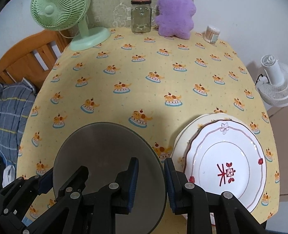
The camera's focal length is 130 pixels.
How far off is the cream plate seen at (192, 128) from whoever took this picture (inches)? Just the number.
7.4
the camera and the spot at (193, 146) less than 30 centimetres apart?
Yep
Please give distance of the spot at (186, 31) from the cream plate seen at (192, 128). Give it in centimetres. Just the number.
37.4
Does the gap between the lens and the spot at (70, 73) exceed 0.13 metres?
Yep
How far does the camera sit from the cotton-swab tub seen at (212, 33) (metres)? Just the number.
0.361
